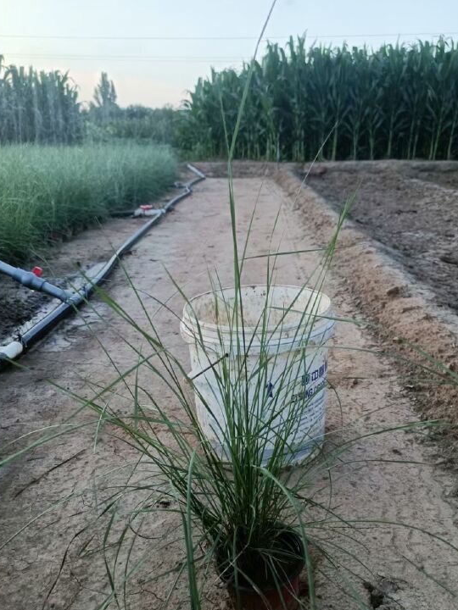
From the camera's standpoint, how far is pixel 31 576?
146 centimetres

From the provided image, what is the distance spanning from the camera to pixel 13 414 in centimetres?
231

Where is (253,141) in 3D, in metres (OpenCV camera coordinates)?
(0.64, -4.30, 14.29)

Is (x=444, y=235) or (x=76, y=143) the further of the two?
(x=76, y=143)

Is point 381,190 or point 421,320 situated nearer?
point 421,320

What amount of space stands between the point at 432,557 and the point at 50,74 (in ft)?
40.4

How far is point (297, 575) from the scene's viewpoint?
1.21 metres

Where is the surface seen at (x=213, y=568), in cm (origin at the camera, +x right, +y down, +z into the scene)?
(-4, 71, 145)

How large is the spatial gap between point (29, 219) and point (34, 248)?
0.24 meters

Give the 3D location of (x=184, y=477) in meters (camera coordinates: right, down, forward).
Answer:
(-0.10, 0.40, 1.24)

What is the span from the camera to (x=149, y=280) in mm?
4244

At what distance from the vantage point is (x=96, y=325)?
3.36 metres

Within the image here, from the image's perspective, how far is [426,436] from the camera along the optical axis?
202 centimetres

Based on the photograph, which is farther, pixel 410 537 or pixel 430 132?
pixel 430 132

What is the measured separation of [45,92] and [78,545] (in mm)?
11608

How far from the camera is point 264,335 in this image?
1.38 meters

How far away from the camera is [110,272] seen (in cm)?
439

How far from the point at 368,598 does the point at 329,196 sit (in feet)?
22.5

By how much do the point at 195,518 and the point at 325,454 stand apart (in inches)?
24.5

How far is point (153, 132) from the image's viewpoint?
62.5ft

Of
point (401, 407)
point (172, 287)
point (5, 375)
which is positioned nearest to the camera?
point (401, 407)

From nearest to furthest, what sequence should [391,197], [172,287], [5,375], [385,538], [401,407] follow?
[385,538] → [401,407] → [5,375] → [172,287] → [391,197]

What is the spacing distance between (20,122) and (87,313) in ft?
28.4
